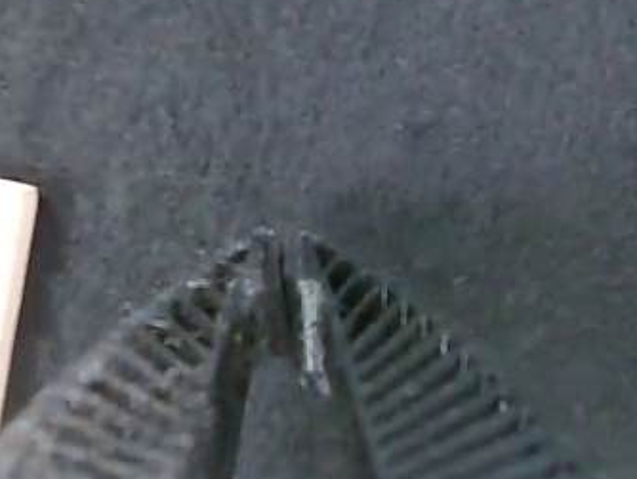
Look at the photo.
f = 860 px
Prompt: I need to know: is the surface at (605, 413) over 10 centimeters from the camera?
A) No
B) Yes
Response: B)

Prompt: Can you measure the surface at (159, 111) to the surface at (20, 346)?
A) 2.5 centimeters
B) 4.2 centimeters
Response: B)

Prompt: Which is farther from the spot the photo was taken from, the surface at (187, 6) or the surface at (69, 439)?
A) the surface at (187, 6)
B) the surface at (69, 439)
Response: A)

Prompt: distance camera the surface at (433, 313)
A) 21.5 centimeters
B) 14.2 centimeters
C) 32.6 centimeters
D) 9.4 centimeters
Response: B)

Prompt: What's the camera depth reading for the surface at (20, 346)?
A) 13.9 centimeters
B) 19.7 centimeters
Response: A)

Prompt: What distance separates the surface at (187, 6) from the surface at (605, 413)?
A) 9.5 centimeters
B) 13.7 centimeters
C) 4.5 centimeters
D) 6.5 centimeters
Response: A)

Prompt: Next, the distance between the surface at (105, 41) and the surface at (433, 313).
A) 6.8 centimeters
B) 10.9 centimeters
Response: A)

